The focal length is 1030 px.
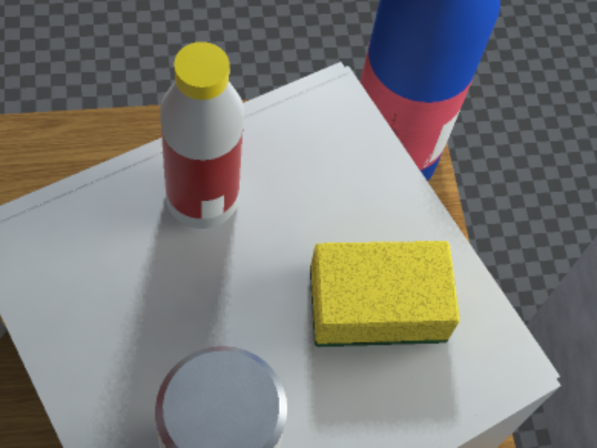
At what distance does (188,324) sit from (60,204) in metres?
0.12

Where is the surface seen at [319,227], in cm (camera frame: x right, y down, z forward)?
(1.5, 0.3, 70.4)

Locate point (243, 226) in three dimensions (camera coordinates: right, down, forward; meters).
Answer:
(-0.037, 0.001, 0.699)

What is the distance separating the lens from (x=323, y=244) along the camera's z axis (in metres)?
0.66

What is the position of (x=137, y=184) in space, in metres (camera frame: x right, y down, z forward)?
(-0.110, -0.027, 0.707)

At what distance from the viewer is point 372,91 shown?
82.3cm

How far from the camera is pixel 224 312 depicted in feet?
2.20

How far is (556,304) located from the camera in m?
1.59

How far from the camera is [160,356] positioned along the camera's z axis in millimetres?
655

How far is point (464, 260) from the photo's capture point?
70.2 centimetres

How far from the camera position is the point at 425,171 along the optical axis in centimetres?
91.1

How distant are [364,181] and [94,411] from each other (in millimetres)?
239

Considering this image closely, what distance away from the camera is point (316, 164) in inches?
28.54

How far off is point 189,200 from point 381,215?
137mm

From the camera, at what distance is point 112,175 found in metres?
0.71
